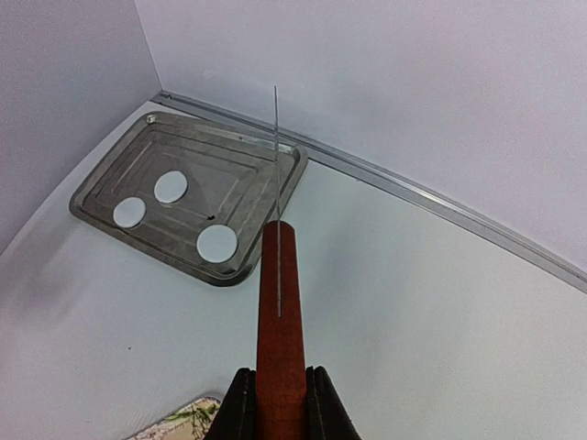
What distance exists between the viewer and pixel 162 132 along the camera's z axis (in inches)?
21.24

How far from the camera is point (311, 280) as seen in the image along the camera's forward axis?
1.255ft

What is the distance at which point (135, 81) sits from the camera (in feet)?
1.868

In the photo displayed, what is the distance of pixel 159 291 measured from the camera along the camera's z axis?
379 mm

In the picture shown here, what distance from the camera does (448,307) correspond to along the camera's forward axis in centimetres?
35.3

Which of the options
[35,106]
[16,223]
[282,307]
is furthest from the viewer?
[16,223]

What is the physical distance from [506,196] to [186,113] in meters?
0.576

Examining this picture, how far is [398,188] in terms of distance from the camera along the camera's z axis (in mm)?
458

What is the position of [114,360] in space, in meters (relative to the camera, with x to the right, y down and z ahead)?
(-0.215, 0.175, 0.328)

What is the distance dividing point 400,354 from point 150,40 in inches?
26.96

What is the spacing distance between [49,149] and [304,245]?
0.489 meters

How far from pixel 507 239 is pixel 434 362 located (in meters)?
0.233

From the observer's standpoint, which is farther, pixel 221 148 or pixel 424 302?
pixel 221 148

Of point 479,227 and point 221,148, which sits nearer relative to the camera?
point 479,227

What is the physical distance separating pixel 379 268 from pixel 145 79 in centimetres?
59.3

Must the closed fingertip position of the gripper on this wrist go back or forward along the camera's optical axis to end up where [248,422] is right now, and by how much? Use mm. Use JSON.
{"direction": "back", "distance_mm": 25}

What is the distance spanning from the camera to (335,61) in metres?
0.383

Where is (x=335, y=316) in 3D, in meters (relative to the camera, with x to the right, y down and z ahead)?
(0.057, 0.113, 0.357)

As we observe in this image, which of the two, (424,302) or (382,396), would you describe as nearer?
(382,396)

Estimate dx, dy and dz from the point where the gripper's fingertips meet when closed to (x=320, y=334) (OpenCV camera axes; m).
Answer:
(0.036, 0.079, 0.252)

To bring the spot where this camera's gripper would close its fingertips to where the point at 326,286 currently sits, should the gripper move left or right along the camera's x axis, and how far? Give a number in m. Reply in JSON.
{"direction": "right", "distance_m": 0.046}

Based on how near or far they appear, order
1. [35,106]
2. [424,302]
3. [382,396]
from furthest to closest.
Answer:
1. [35,106]
2. [424,302]
3. [382,396]

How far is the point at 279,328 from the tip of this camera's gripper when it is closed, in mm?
18

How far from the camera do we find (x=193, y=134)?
1.745 feet

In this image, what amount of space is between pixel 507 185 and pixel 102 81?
714mm

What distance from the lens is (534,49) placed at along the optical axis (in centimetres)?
22.4

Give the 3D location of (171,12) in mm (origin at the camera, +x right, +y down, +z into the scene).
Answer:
(-200, -361, 442)
